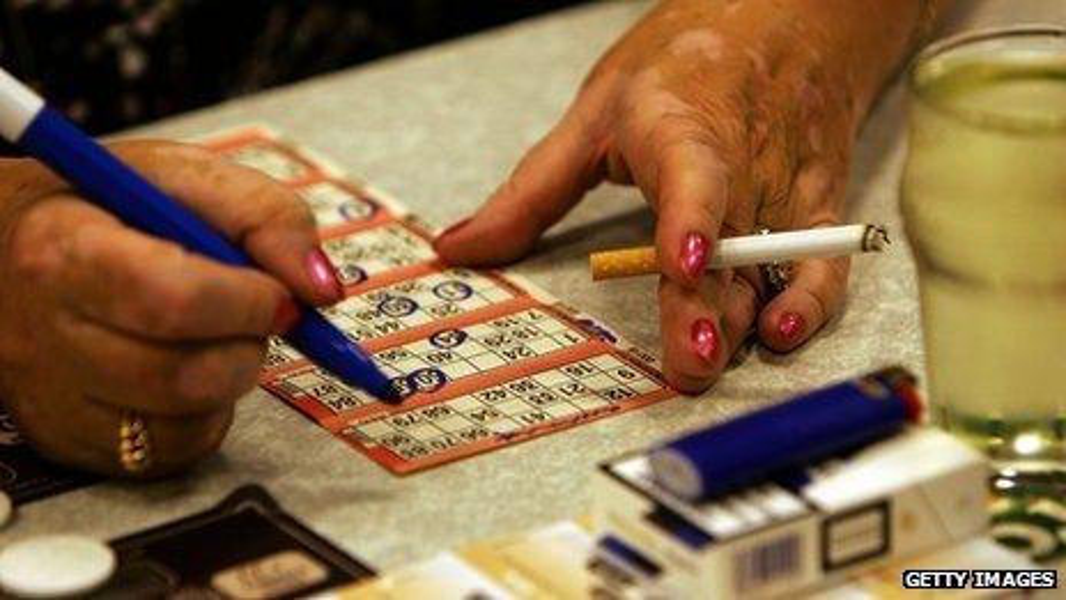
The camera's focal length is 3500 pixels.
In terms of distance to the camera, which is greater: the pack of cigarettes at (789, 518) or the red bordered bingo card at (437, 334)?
red bordered bingo card

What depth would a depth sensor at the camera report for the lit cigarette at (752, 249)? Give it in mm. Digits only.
960

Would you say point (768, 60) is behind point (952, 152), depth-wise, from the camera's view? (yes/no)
yes

